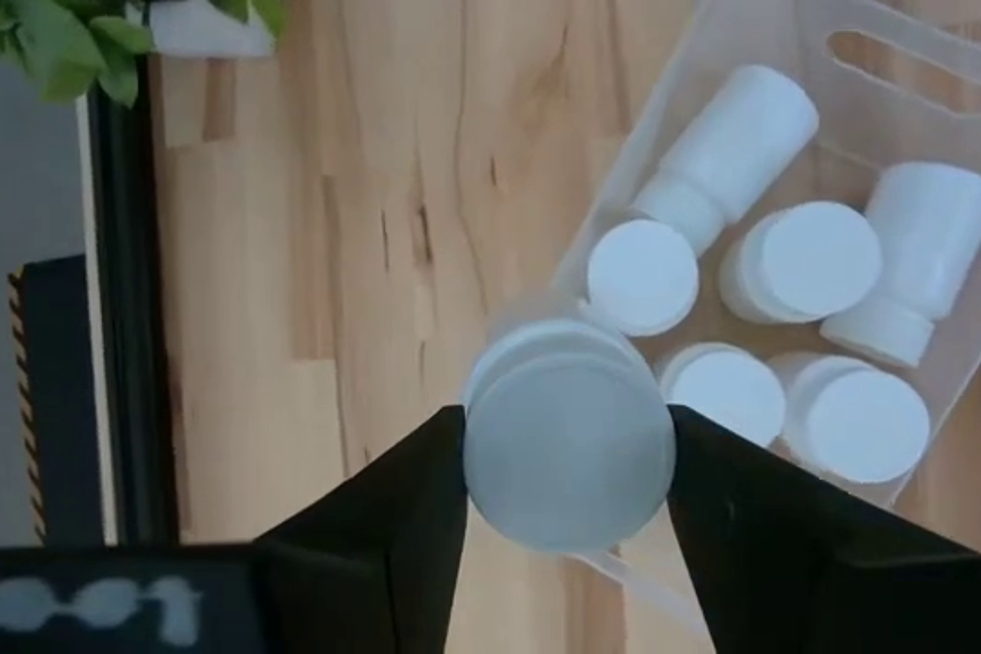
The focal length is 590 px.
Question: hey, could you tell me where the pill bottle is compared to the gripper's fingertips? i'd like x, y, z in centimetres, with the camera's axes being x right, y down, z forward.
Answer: (-0.2, -0.1, -1.3)

